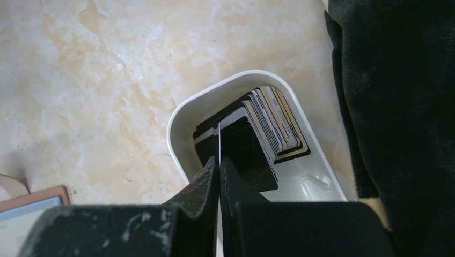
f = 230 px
Prompt: how far to the white tray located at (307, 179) from the fingertips
Use centimeters. Just the number.
Response: 13.7

